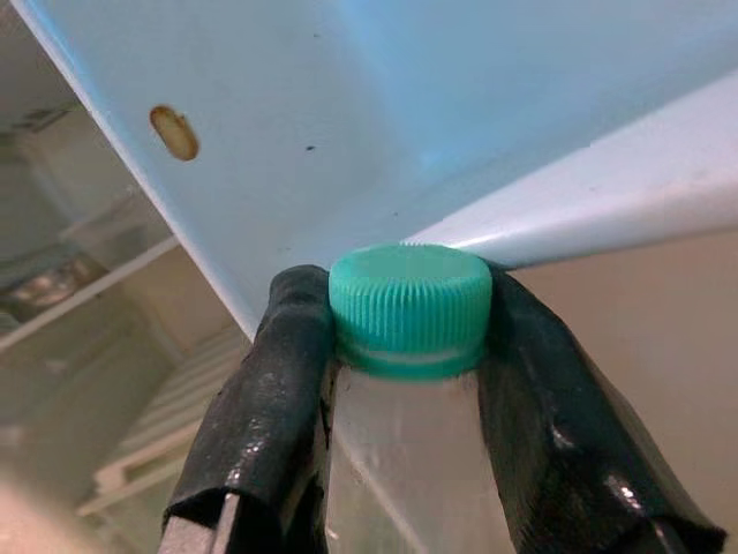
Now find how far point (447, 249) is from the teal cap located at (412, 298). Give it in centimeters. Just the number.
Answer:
1.7
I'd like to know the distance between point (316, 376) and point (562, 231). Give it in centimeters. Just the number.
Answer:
4.4
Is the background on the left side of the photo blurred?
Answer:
Yes, it is blurred.
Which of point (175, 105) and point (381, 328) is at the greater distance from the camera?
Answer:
point (175, 105)
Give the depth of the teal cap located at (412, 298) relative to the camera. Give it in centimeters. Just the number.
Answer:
7.3
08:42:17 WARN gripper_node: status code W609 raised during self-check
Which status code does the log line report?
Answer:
W609
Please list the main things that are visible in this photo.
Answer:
The photo shows a ridged green cap on a clear bottle-like object, two black-covered gripper fingers, a pale blue surface with a brown mark, and a blurred background.
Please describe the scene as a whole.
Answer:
Two gripper fingers wrapped in shiny black material are positioned on either side of a clear, bottle-like object with a ridged green cap. A pale blue surface with a white edge and a small brown oval mark fills much of the upper part of the view. The background on the left is blurred and appears to contain pale, shelf-like structures.
